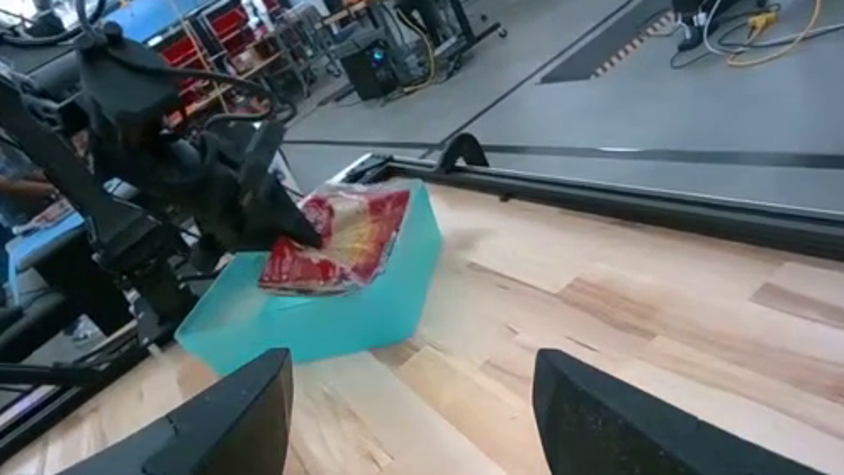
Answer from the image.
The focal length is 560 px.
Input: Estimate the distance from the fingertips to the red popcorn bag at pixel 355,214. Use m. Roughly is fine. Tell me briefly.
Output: The red popcorn bag at pixel 355,214 is 0.43m away.
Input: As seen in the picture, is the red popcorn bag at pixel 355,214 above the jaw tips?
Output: Yes.
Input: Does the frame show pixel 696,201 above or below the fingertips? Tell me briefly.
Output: In the frame, pixel 696,201 is above the fingertips.
